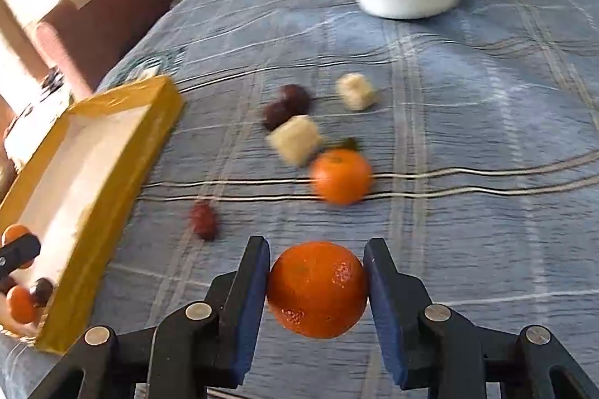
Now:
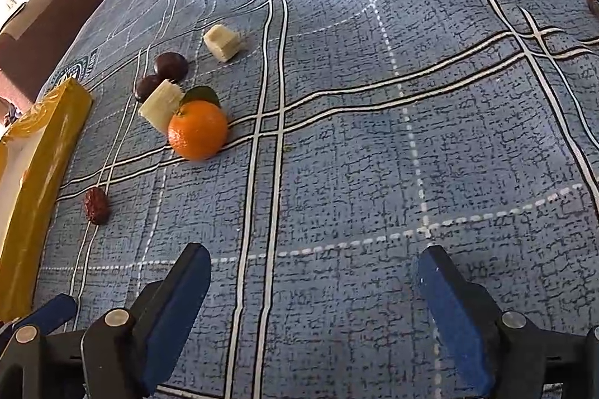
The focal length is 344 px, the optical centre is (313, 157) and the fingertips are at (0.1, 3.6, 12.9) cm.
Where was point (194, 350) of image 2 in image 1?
[330, 379]
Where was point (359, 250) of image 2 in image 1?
[488, 307]
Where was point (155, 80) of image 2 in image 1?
[280, 109]
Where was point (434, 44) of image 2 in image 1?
[550, 148]
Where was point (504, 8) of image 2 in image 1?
out of view
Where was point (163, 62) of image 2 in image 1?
[289, 94]
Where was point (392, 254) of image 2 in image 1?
[513, 312]
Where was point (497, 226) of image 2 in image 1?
[584, 300]
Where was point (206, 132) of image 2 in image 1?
[355, 182]
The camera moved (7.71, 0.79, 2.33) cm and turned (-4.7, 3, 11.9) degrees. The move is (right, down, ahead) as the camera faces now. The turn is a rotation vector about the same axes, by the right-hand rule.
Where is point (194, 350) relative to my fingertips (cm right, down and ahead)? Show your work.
Same point in image 1: (330, 379)
Lens distortion: too large to triangulate
Depth by eye ≈ 13.5 cm
Right of the camera ≈ -5.5 cm
Down from the camera ≈ 9.0 cm
Offset = (right, down, depth) - fingertips = (-5.5, 9.0, 13.5) - (0.1, 3.6, 12.9) = (-5.6, 5.4, 0.6) cm
Between the fingers? no
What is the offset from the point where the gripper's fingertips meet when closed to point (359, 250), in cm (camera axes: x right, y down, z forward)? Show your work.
Same point in image 1: (488, 307)
Lens distortion: too large to triangulate
Depth by eye ≈ 13.5 cm
Right of the camera ≈ 1.9 cm
Down from the camera ≈ 3.8 cm
Offset = (right, down, depth) - fingertips = (1.9, 3.8, 13.5) - (0.1, 3.6, 12.9) = (1.8, 0.2, 0.6) cm
Between the fingers? maybe
